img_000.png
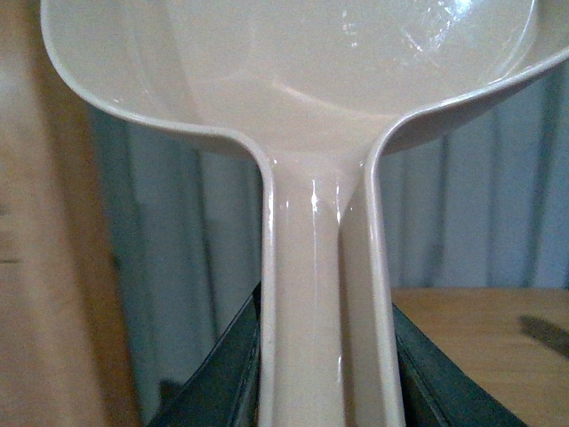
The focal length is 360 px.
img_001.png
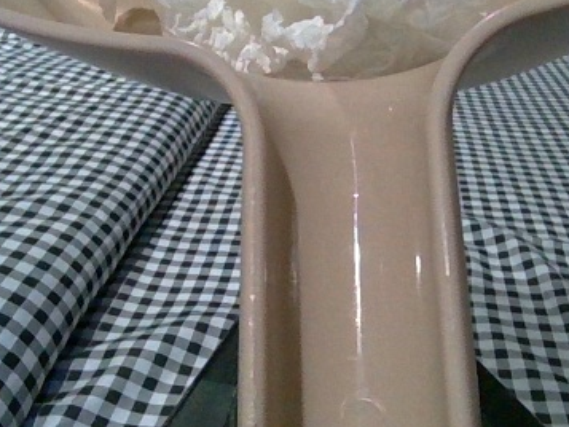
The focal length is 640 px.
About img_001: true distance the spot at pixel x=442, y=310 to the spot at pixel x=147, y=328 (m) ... 0.489
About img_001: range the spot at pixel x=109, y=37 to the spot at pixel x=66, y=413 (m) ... 0.424
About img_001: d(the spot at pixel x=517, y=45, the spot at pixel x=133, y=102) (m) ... 0.734
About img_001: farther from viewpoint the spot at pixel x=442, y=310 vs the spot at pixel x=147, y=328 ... spot at pixel x=147, y=328
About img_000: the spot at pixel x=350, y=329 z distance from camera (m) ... 0.086
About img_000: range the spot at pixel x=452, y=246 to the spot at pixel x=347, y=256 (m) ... 0.710
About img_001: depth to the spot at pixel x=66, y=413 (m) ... 0.459
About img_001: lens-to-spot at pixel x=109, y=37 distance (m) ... 0.094
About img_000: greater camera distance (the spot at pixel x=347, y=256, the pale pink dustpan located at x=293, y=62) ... pale pink dustpan located at x=293, y=62
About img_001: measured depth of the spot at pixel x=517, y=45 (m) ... 0.094
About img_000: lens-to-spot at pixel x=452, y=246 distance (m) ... 0.720
